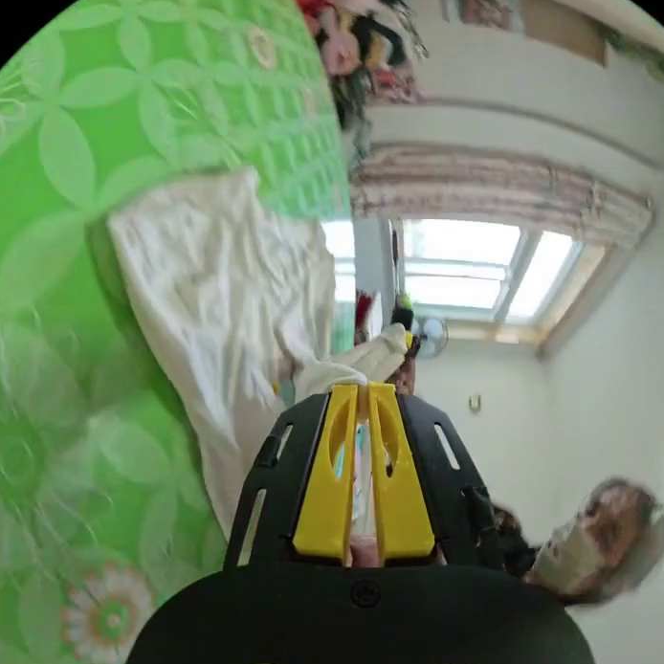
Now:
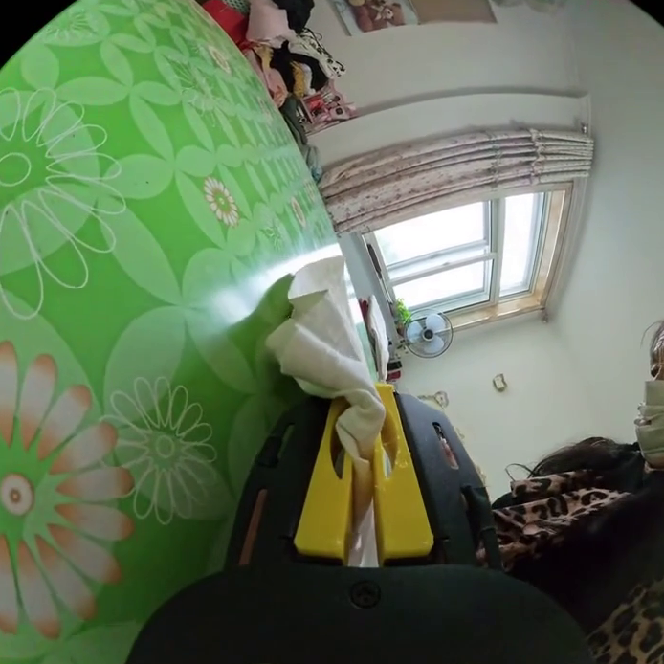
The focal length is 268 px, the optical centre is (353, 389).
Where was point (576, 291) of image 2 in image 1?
[578, 345]
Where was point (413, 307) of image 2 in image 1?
[418, 304]
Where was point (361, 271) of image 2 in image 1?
[377, 255]
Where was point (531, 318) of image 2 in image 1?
[526, 351]
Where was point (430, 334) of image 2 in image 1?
[424, 337]
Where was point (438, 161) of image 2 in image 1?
[491, 177]
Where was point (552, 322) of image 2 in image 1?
[545, 362]
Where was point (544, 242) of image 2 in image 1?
[566, 288]
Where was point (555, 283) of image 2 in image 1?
[561, 328]
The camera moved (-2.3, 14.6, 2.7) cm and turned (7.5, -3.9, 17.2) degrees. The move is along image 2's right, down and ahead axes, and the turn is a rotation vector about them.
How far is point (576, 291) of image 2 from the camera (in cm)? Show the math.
Match in image 1: (578, 345)
Lens distortion: too large to triangulate
Depth ≈ 220.0 cm
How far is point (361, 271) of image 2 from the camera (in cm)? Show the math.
Match in image 1: (377, 255)
Lens distortion: too large to triangulate
Depth ≈ 224.3 cm
